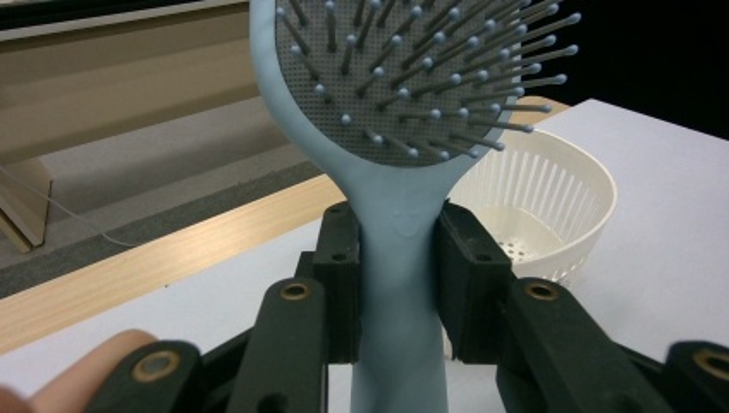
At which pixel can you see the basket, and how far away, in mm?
[552, 207], 279 mm

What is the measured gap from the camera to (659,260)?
30.2 centimetres

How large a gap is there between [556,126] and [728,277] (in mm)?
259

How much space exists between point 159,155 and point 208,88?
677mm

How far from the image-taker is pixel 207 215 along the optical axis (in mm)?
1518

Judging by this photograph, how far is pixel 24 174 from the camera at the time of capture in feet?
5.104

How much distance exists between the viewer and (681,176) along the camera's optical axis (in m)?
0.388

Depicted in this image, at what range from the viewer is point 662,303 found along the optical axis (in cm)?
27.0

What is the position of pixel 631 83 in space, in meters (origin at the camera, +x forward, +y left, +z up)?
(0.831, -0.606, 0.276)

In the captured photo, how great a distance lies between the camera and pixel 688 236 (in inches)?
12.64

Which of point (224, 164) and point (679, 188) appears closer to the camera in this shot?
point (679, 188)

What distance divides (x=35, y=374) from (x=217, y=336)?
12.4cm

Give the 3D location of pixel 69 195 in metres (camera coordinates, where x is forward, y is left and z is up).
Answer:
(1.699, 1.350, 0.049)

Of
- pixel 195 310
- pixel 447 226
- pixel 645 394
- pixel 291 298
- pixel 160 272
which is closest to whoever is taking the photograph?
pixel 645 394

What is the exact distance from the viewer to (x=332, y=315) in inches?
3.10

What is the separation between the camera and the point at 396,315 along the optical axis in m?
0.092

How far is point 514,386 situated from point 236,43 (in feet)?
5.234

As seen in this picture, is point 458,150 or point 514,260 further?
point 514,260
